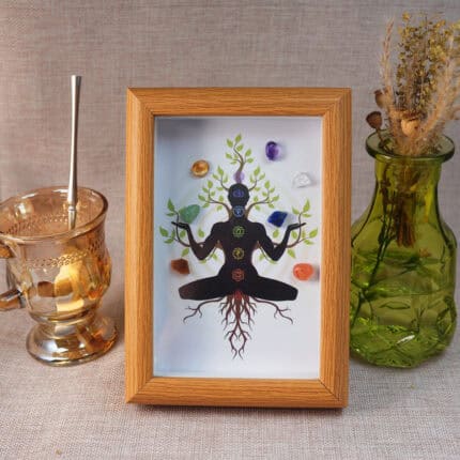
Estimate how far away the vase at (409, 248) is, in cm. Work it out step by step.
Edges: (385, 131), (382, 366)
Actual size ≈ 14.7 cm
Size in the image = √((385 - 382)² + (366 - 131)²) = 235 px
Focal length ≈ 800 px
Depth = focal length × actual size / size in the image = 800 × 14.7 / 235 = 50.0 cm
